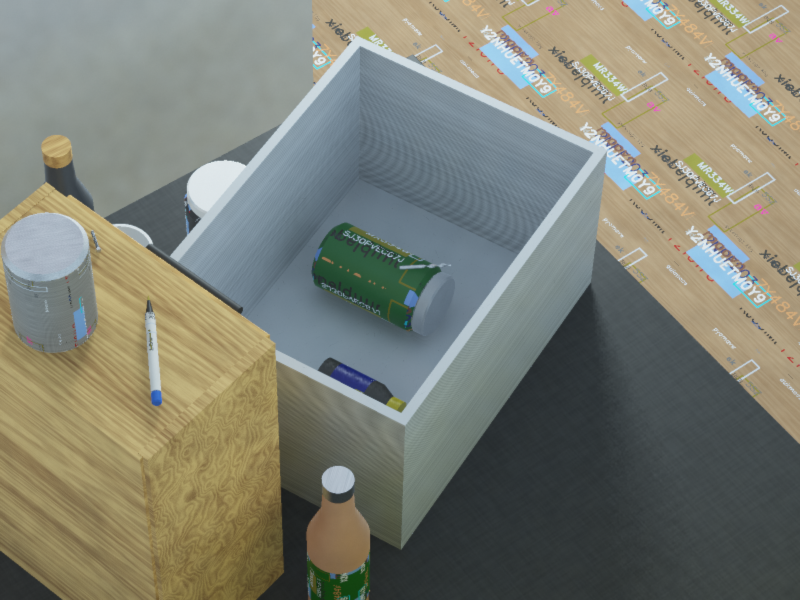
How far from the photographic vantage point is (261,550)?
2.424 meters

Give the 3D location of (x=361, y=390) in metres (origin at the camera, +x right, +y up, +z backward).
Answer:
(-0.040, -0.093, -2.582)

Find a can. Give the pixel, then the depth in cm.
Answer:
[50,282], 210.2 cm

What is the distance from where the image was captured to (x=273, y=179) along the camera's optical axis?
2.586 meters

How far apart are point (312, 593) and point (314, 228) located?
490 millimetres

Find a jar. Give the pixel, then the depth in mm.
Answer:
(381,280), 2636 mm

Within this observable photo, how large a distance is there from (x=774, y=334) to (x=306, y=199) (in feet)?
3.874

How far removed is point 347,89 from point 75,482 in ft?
1.997

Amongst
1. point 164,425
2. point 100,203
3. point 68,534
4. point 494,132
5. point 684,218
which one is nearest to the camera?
point 164,425

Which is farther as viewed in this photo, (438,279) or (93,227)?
(438,279)

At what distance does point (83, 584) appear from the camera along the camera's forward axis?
240.9 cm

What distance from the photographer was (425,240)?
2.758 metres

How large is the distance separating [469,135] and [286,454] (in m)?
0.401

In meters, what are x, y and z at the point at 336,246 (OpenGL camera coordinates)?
(-0.067, 0.057, -2.656)

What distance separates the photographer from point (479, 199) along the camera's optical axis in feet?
8.908

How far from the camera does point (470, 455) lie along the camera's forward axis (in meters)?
2.590

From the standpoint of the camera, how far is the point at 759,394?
3.602 metres

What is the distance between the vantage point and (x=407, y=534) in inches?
99.07

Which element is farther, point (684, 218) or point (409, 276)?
point (684, 218)
